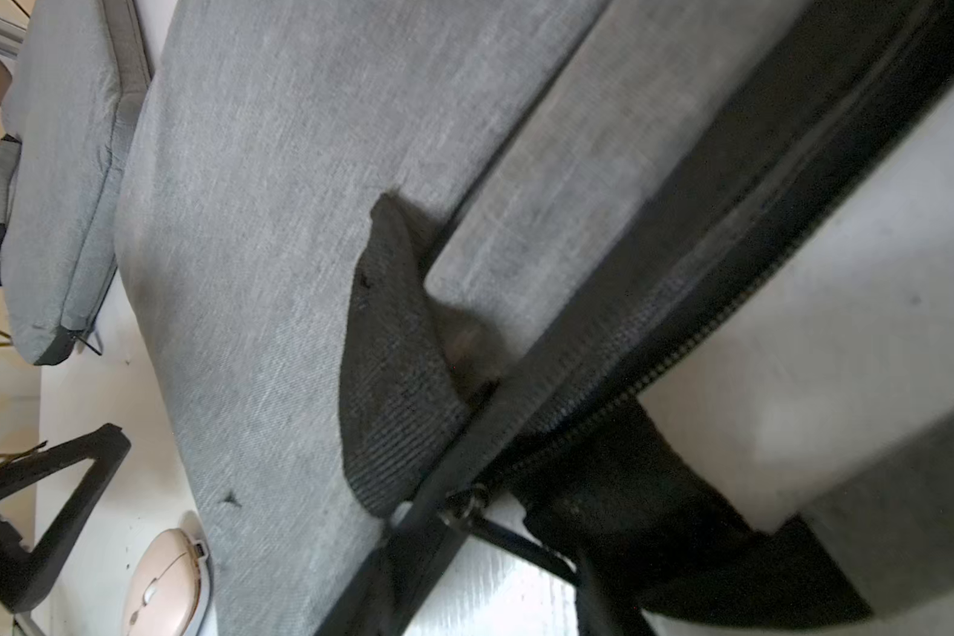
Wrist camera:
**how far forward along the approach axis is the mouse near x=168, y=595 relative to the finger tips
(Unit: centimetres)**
8.8 cm

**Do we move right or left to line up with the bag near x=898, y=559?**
right

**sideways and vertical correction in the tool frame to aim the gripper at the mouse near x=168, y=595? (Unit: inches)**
left 6.9 in and down 5.5 in

